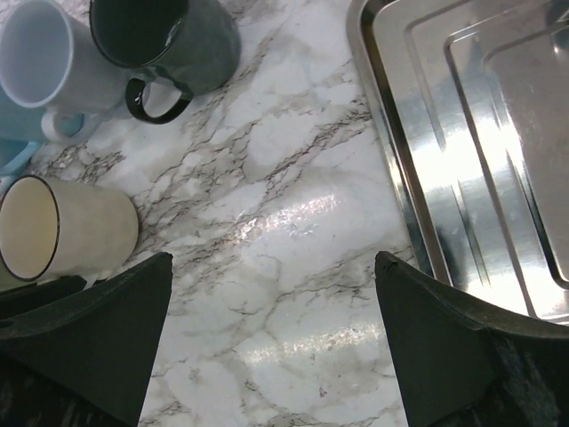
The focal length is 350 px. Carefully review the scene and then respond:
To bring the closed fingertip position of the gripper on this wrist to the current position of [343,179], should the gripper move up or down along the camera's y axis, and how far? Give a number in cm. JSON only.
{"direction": "up", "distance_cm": 5.0}

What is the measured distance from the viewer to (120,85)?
0.317 m

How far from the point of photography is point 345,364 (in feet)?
0.967

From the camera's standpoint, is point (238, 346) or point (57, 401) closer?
point (57, 401)

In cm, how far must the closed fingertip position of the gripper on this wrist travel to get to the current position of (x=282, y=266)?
16.4

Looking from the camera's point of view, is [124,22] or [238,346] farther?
[238,346]

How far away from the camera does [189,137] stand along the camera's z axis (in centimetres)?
33.9

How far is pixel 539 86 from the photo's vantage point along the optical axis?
24.2 cm

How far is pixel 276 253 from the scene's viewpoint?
312mm

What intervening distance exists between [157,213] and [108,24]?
16.9 cm

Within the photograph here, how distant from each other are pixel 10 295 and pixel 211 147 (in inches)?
7.84

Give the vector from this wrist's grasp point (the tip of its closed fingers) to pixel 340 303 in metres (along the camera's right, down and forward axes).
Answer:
(0.051, 0.055, 0.146)

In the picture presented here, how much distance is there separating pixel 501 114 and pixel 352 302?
0.598ft

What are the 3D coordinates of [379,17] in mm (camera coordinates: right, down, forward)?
(74, -158, 276)

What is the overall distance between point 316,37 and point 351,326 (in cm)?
24.6

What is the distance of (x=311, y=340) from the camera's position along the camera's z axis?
304mm

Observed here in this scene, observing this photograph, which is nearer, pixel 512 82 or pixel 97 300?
pixel 97 300

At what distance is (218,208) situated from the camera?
1.085 ft

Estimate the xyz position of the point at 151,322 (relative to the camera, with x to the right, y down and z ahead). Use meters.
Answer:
(-0.049, 0.038, 0.125)

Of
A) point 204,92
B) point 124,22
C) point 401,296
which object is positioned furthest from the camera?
point 204,92

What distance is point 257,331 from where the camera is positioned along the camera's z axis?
1.053ft

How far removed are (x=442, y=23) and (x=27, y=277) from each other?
1.287 feet

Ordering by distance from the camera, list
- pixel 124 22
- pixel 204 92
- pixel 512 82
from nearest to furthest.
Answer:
pixel 512 82, pixel 124 22, pixel 204 92

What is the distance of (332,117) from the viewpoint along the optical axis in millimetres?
293

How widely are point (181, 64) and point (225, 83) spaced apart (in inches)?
2.62

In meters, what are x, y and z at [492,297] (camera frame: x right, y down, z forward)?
(0.152, 0.061, 0.255)

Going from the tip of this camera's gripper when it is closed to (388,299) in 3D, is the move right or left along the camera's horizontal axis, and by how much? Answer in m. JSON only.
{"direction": "right", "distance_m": 0.044}
